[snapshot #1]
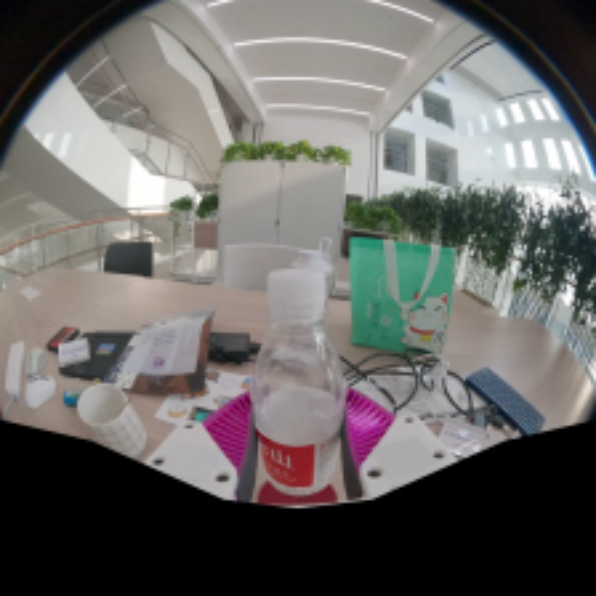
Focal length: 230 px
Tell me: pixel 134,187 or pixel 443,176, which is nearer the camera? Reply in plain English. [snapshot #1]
Of pixel 134,187 and pixel 443,176, the camera is closer to pixel 134,187.
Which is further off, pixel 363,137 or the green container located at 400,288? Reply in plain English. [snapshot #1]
Of pixel 363,137 and the green container located at 400,288, the more distant from the viewpoint is pixel 363,137.
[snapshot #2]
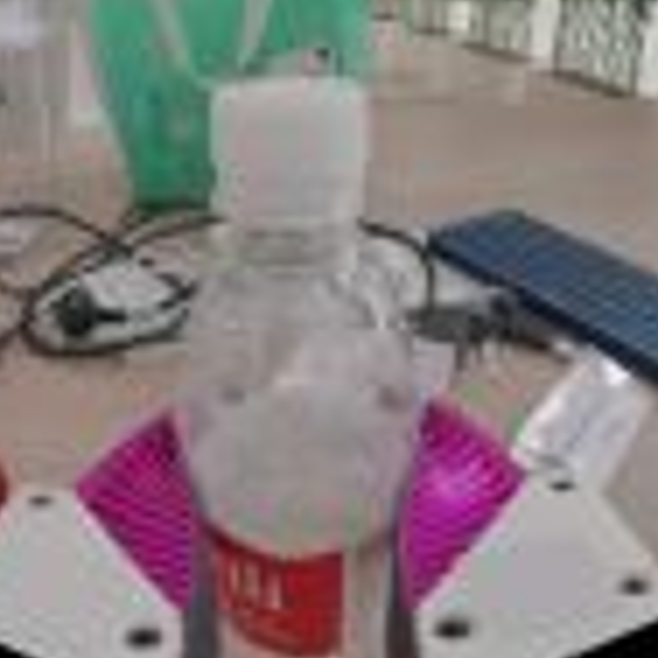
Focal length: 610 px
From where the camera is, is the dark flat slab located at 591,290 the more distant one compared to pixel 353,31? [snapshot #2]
No.
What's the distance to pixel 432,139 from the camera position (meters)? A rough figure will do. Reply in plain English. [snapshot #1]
Along the camera's viewing axis, pixel 432,139 is 4.6 m out.
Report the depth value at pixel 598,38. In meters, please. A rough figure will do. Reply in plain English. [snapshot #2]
Pixel 598,38 sits 2.6 m from the camera.
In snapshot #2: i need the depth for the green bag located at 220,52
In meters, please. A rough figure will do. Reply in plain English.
The camera sees the green bag located at 220,52 at a depth of 0.5 m.
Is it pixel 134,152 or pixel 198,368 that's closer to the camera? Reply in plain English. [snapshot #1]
Of pixel 134,152 and pixel 198,368, nearest the camera position is pixel 198,368.
